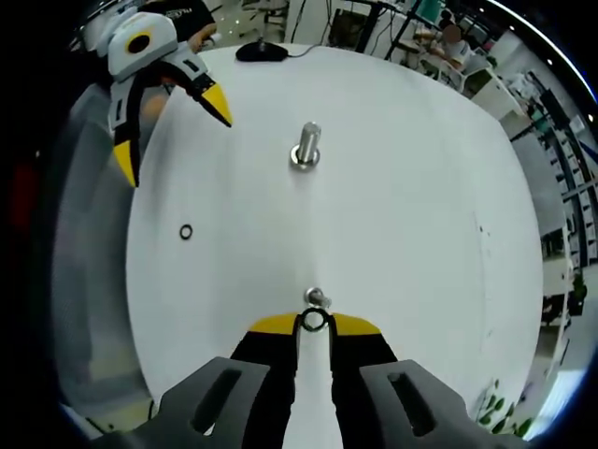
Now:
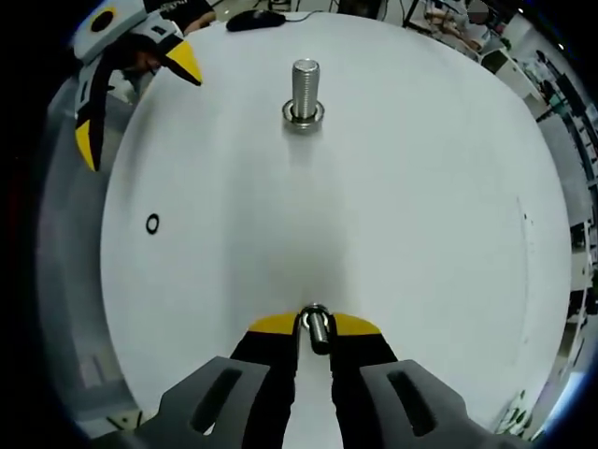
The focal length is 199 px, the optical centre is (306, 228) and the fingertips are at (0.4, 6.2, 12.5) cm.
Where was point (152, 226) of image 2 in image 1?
[186, 234]
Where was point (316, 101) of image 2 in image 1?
[315, 148]
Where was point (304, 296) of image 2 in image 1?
[303, 298]
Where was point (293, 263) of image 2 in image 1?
[297, 269]
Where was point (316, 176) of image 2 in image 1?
[314, 205]
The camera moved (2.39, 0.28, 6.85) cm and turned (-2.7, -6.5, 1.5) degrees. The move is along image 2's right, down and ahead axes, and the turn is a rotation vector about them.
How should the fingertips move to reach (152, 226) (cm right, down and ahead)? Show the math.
Same point in image 1: (186, 234)
Lens distortion: too large to triangulate
Depth by eye ≈ 14.2 cm
Right of the camera ≈ -14.0 cm
Down from the camera ≈ -0.2 cm
From the fingertips = (right, down, depth) - fingertips = (-14.0, -0.2, 14.2) - (0.4, 6.2, 12.5) = (-14.4, -6.4, 1.7) cm
Between the fingers? no
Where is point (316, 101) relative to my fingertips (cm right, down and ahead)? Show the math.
Same point in image 1: (315, 148)
Lens distortion: too large to triangulate
Depth by eye ≈ 13.2 cm
Right of the camera ≈ 0.8 cm
Down from the camera ≈ -9.9 cm
From the fingertips = (right, down, depth) - fingertips = (0.8, -9.9, 13.2) - (0.4, 6.2, 12.5) = (0.4, -16.1, 0.7) cm
Between the fingers? no
